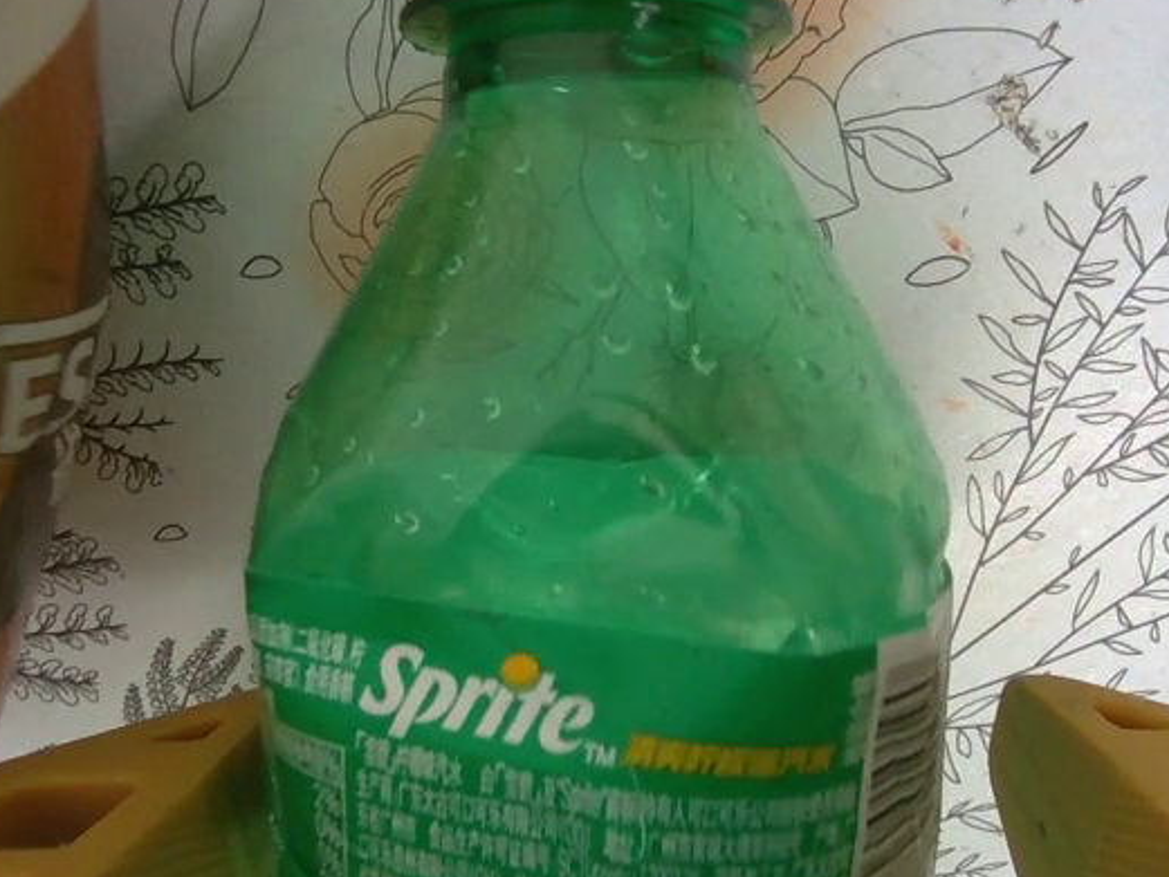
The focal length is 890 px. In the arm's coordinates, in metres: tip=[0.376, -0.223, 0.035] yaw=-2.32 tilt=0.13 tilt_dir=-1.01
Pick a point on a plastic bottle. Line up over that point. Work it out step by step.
Plastic bottle: pixel (606, 422)
Where the gripper would land: (649, 601)
Error right in the picture: about -0.003 m
Error up in the picture: about 0.041 m
Picture right, in the arm's axes = (cos(yaw), sin(yaw)) = (cos(-2.32), sin(-2.32)) = (-0.681, -0.732)
Picture up, in the arm's axes = (-sin(yaw), cos(yaw)) = (0.732, -0.681)
Move = error right * picture right + error up * picture up = -0.003 * (-0.681, -0.732) + 0.041 * (0.732, -0.681) = (0.032, -0.026) m
Goal = tip + move = (0.376, -0.223) + (0.032, -0.026) = (0.408, -0.249) m
Distance to move = sqrt(0.032^2 + (-0.026)^2) = 0.041 m
Lined up before the move (within 0.02 m)? 0.041 >= 0.02, so no
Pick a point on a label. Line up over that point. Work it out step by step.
Label: pixel (584, 759)
Where the gripper would land: (649, 601)
Error right in the picture: about -0.005 m
Error up in the picture: about 0.021 m (measured parallel to the ground, though from here the point appears below the landing spot)
Picture right, in the arm's axes = (cos(yaw), sin(yaw)) = (cos(-2.32), sin(-2.32)) = (-0.681, -0.732)
Picture up, in the arm's axes = (-sin(yaw), cos(yaw)) = (0.732, -0.681)
Move = error right * picture right + error up * picture up = -0.005 * (-0.681, -0.732) + 0.021 * (0.732, -0.681) = (0.019, -0.011) m
Goal = tip + move = (0.376, -0.223) + (0.019, -0.011) = (0.395, -0.234) m
Distance to move = sqrt(0.019^2 + (-0.011)^2) = 0.022 m
Lined up before the move (within 0.02 m)? 0.022 >= 0.02, so no
